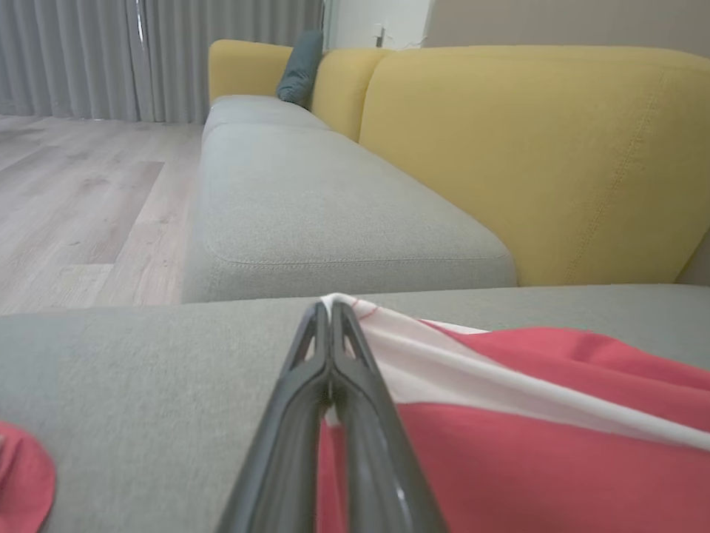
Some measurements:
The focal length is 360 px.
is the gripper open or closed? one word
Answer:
closed
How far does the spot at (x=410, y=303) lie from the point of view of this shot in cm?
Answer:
39.7 cm
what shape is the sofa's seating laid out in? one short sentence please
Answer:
it's laid out in an l shape, with a corner.
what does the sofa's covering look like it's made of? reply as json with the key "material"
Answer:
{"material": "fabric"}
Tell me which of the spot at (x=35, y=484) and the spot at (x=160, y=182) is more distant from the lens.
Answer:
the spot at (x=160, y=182)
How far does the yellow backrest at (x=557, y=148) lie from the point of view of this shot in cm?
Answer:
64.5 cm
